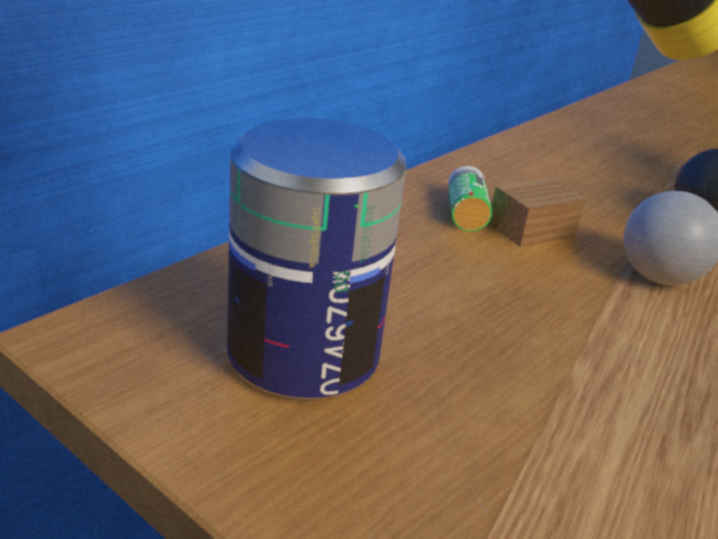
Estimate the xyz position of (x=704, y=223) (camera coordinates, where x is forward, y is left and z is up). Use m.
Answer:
(0.444, -0.198, 0.026)

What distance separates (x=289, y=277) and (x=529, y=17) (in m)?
0.685

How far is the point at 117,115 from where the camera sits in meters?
0.518

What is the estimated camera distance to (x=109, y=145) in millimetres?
523

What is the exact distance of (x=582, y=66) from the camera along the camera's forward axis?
3.478 ft

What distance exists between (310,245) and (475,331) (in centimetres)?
14.1

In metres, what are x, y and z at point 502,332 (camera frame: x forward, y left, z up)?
(0.416, -0.077, -0.034)

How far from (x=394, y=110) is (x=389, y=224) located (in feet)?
1.514

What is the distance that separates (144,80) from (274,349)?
27.1 cm

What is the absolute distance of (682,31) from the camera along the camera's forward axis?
24.7 centimetres

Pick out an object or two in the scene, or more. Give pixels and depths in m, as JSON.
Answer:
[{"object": "ball", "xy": [672, 238], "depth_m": 0.444}, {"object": "can", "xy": [310, 254], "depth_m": 0.310}]

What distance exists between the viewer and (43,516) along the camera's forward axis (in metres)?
0.616

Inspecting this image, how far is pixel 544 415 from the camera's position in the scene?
0.361m

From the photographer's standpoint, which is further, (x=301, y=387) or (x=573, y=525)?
(x=301, y=387)

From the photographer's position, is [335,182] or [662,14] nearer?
[662,14]

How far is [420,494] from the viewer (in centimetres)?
31.1

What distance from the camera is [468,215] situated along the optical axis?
509 millimetres

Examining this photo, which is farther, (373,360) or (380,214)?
(373,360)
